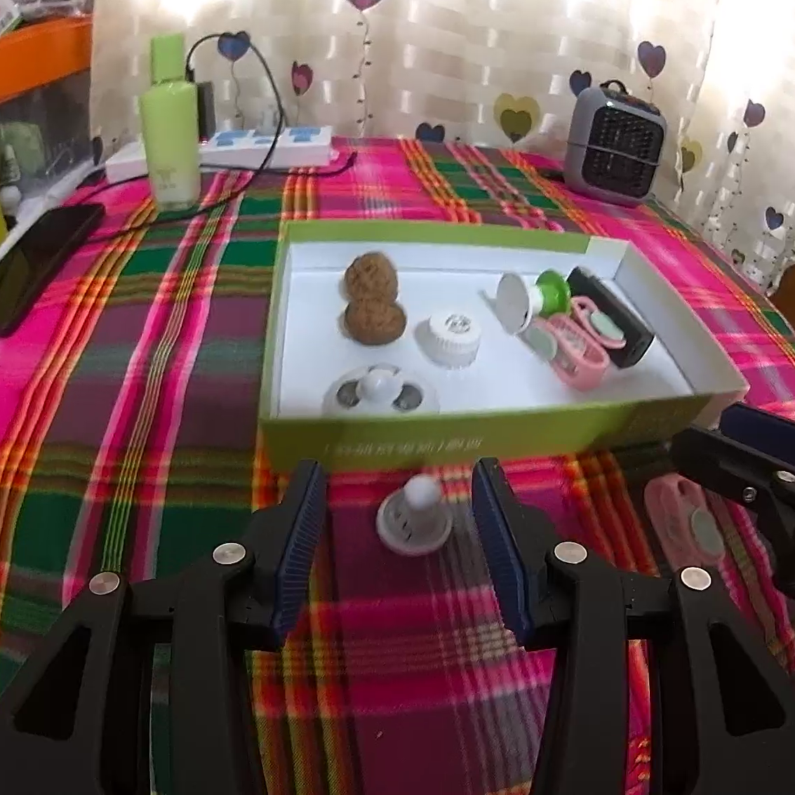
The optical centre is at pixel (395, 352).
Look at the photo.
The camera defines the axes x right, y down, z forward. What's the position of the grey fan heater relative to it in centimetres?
(23.8, -24.8, 37.7)
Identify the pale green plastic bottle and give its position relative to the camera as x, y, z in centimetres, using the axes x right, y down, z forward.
(-17.5, -18.9, 26.0)
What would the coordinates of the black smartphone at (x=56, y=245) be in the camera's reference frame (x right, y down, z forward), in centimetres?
(-25.9, -8.8, 24.5)
